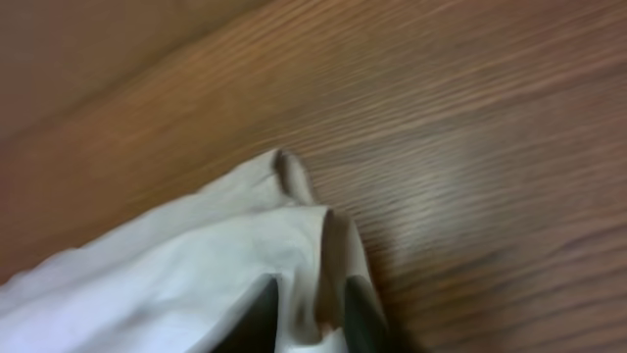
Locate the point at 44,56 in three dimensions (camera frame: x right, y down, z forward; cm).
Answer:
(-24.5, -10.9, 28.9)

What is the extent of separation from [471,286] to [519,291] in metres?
0.025

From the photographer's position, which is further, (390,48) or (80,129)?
(80,129)

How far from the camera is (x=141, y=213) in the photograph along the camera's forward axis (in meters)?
0.296

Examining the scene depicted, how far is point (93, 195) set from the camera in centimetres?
32.4

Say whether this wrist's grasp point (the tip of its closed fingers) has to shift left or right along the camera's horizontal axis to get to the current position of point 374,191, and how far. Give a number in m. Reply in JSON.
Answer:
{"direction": "right", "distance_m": 0.045}

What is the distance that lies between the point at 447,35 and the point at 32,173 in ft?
1.502

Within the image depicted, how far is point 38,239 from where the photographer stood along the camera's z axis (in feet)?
1.118

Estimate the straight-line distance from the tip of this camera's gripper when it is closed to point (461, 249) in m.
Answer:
0.139

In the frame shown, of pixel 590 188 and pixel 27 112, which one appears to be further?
pixel 27 112

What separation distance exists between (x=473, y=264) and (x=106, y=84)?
0.384 meters

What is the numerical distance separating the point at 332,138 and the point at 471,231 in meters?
0.114

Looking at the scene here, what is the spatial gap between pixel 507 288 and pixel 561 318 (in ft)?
0.091

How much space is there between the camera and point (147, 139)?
313mm

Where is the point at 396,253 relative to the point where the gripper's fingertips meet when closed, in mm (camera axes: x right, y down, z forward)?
(57, 17, 115)

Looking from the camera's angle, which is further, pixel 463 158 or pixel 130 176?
pixel 130 176

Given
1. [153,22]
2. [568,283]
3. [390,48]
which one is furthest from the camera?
[153,22]

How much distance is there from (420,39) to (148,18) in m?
0.237

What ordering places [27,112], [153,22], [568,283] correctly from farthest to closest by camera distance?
[27,112], [153,22], [568,283]

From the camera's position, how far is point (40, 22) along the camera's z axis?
0.856ft

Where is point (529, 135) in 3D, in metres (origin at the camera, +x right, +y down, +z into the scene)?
(0.136, -0.024, 0.196)

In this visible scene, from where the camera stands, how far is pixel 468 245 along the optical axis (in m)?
0.195

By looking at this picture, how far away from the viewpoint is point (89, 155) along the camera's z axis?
340 millimetres

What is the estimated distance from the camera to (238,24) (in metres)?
0.302

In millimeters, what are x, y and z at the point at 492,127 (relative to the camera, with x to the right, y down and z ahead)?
(118, -31, 204)

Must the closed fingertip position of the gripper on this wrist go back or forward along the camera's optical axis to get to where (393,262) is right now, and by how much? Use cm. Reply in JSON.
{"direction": "forward", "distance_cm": 11.4}

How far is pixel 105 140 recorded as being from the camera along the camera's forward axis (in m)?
0.336
